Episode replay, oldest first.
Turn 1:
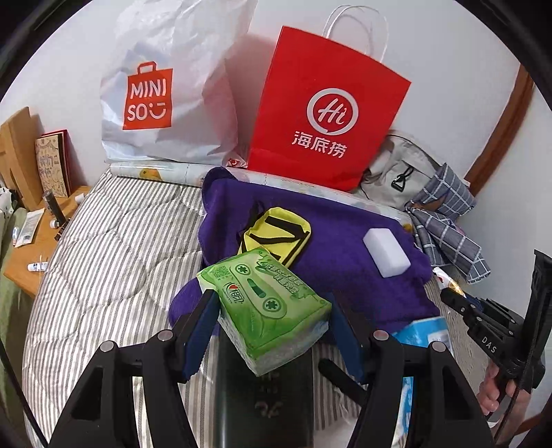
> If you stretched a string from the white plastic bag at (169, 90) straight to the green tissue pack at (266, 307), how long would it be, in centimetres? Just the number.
28.3
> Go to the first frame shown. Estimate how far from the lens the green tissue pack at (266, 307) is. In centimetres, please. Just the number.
10.6
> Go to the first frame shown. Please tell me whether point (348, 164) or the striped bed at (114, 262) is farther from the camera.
point (348, 164)
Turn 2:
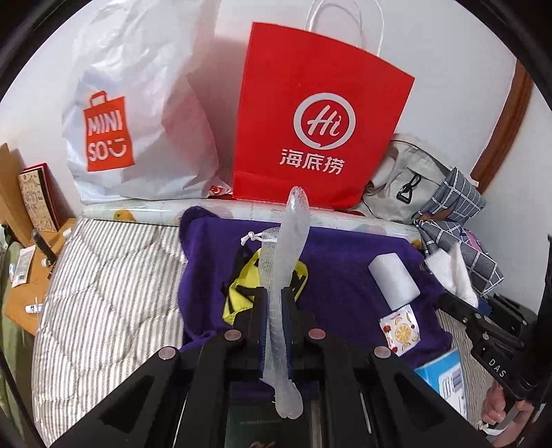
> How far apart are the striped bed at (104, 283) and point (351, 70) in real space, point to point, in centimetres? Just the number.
41.1
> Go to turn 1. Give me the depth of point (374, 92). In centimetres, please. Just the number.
24.8
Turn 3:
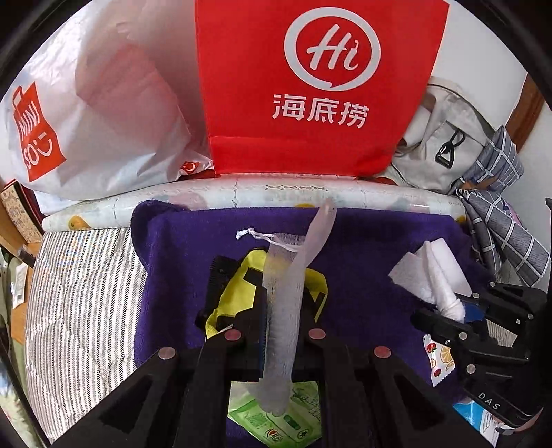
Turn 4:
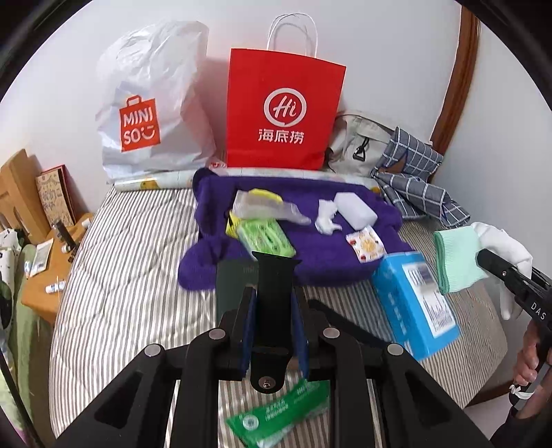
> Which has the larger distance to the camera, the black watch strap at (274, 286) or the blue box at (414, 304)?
blue box
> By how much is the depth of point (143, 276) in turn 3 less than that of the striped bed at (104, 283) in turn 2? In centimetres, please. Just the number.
3.4
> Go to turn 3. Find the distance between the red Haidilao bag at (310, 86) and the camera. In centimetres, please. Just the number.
14.9
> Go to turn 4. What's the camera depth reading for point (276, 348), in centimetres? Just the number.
10.5
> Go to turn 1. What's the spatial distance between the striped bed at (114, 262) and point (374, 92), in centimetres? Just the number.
45.0
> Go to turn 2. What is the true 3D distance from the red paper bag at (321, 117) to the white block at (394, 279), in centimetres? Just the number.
23.9
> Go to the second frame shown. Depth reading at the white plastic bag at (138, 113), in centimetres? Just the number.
16.2
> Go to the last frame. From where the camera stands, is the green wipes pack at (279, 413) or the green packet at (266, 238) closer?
green wipes pack
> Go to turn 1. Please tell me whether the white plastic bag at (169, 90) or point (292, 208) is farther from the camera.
point (292, 208)
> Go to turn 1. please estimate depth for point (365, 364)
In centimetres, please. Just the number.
6.3
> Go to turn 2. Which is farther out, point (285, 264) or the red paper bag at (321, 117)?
red paper bag at (321, 117)
